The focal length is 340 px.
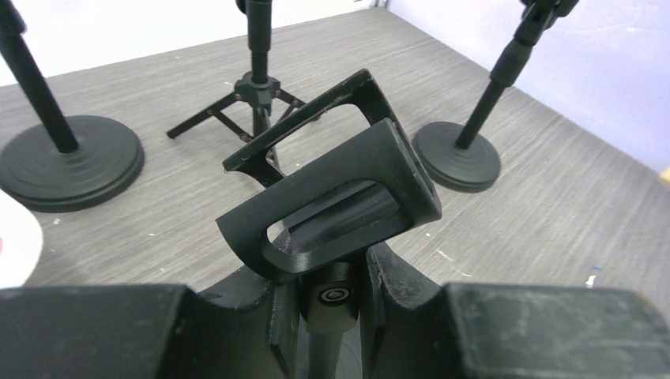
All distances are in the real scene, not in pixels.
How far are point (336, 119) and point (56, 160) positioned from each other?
286 mm

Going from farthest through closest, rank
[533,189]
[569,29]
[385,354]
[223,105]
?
[569,29], [533,189], [223,105], [385,354]

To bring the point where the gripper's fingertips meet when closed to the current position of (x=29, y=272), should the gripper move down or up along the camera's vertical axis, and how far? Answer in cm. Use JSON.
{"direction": "down", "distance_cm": 1.9}

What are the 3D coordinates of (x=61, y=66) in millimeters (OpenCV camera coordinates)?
(-327, -149, 403)

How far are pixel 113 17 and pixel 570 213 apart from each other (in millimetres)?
608

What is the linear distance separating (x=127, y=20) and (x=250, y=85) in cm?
27.9

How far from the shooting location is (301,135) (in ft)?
1.308

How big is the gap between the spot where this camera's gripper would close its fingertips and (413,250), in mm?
192

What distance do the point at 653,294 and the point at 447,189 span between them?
22.2 centimetres

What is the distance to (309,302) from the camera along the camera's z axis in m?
0.106

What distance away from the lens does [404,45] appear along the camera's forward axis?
59.6 cm

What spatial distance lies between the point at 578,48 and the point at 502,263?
1.296ft

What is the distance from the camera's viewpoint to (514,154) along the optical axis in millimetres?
448

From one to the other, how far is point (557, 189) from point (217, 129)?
1.351ft

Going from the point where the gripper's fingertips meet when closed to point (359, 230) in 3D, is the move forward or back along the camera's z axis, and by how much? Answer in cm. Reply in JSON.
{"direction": "back", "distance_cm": 6.7}

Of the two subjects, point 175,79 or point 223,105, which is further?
point 175,79

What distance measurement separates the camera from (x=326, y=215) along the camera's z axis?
9.0 cm

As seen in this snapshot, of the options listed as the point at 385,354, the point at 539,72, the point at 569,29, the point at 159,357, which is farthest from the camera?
the point at 539,72

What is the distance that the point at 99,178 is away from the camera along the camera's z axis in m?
0.294

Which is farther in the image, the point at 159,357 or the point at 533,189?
the point at 533,189

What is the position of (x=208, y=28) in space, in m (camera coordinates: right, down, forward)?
(-0.192, -0.251, 0.519)

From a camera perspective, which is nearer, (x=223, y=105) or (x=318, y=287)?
(x=318, y=287)

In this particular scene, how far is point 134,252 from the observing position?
0.273 m

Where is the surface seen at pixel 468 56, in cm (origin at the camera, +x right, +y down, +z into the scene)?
(24.9, -25.2, 63.3)

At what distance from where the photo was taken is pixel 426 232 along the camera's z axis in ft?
1.108

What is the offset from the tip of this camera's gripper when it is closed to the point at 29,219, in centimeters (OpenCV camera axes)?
(-14.8, -0.4, 1.8)

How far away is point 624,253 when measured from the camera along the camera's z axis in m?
0.365
